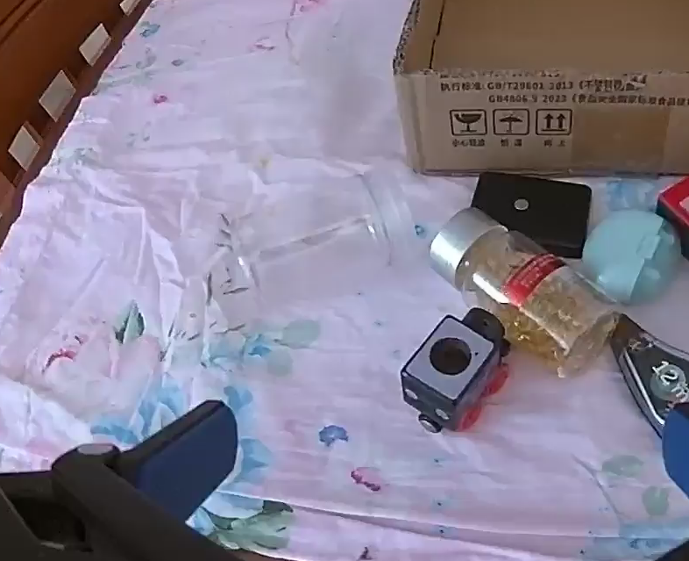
What's the depth to the spot at (603, 226)? Give it in cm.
Approximately 32.5 cm.
Tell which is farther away: the pill bottle at (529, 291) or the empty box at (600, 120).
The empty box.
From the camera's viewpoint, is the spot at (55, 91) closer in than the spot at (95, 154)? True or false?
False.
Can you tell me which is farther away, the spot at (202, 40) or the spot at (54, 262)?
The spot at (202, 40).
Depth of the spot at (566, 174) from the viewer? Give it in cm.
Approximately 37.3 cm.
From the viewpoint of this shot, is the spot at (425, 54) under 90 cm away? True or false?
True.
I'd like to know the distance between the pill bottle at (529, 291) and the spot at (54, 262). Give it in cm.
Approximately 30.4 cm.
